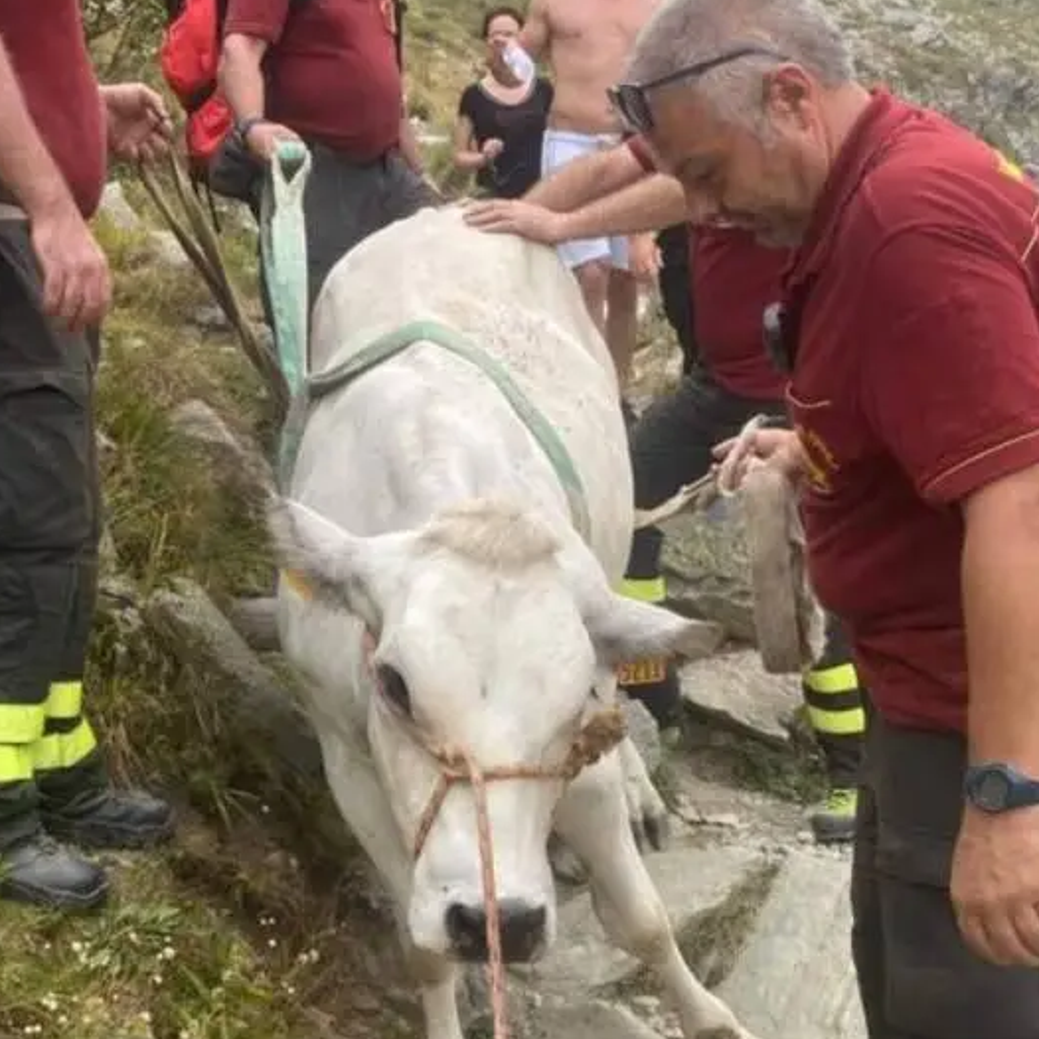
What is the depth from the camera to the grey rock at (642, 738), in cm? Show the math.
Edges: (623, 692), (660, 767)
Real size across the line of sight ≈ 29.9 cm
Apparent size = √((660 − 623)² + (767 − 692)²) = 84 px
Focal length ≈ 1720 px
Depth = focal length × real size ÷ apparent size = 1720 × 29.9 ÷ 84 = 612.2 cm
